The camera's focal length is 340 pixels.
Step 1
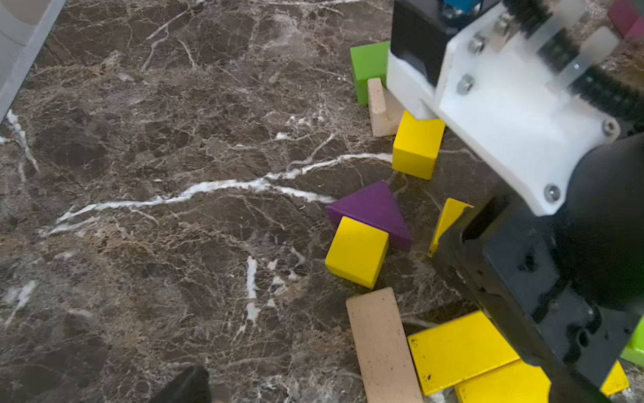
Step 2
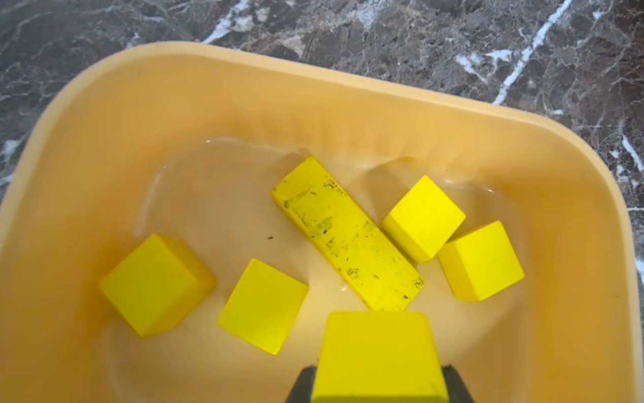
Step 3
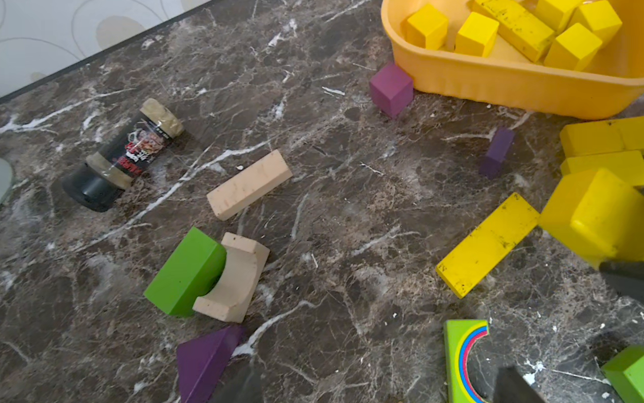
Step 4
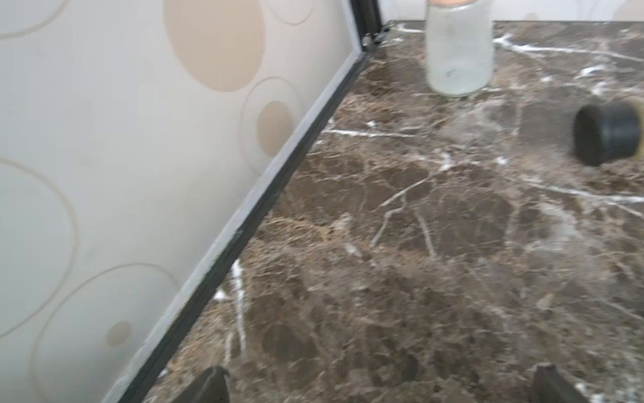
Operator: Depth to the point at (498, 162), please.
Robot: 24.7 cm
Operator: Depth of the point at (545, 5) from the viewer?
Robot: 35.4 cm
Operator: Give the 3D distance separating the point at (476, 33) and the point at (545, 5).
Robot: 17.8 cm
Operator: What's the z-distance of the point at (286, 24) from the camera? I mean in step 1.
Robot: 31.4 cm
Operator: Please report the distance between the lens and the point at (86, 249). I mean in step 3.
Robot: 36.0 cm
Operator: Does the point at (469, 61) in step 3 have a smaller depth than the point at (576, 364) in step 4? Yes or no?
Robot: no
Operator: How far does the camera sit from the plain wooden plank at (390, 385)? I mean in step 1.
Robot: 18.6 cm
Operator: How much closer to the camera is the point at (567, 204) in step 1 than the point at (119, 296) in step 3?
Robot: 23.1 cm
